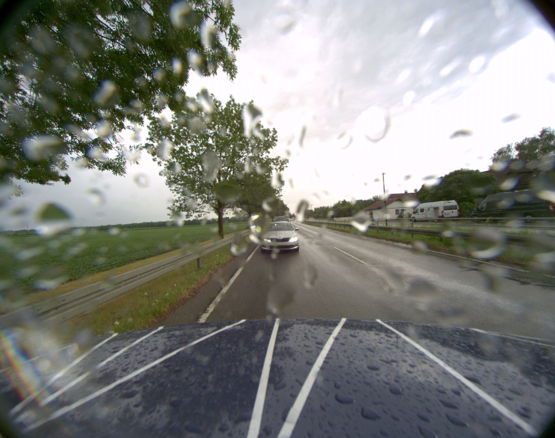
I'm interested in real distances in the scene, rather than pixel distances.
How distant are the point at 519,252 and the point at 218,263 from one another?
35.5ft

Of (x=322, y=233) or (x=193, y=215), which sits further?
(x=193, y=215)

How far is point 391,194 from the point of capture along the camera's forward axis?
5482 centimetres

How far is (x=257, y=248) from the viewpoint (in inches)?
434

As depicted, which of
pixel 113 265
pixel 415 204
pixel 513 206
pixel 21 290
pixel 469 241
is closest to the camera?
pixel 469 241

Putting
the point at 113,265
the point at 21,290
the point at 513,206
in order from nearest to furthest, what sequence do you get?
the point at 21,290 < the point at 113,265 < the point at 513,206

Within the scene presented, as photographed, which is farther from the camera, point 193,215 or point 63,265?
point 193,215

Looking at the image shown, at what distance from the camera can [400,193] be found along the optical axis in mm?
55432

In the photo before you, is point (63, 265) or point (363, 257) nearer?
point (363, 257)

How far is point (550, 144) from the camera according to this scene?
44.6 metres

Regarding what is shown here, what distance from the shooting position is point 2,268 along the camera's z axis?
1414 centimetres

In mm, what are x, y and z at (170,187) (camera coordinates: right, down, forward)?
(-9238, -2921, 16647)

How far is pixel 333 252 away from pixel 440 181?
29.0m

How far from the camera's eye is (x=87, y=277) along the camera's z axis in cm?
1128

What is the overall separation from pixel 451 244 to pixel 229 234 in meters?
32.3

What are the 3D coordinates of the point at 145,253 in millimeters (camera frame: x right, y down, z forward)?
(-12496, 3026, 18288)

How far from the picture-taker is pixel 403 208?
42.0 meters

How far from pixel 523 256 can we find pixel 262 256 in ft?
30.4

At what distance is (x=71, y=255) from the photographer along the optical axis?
18.7 metres

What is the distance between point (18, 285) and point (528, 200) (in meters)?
35.2

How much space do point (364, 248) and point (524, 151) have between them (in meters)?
64.4

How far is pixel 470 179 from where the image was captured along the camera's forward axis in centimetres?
2518

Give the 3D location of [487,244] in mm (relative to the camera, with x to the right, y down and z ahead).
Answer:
(7336, 823, 6847)
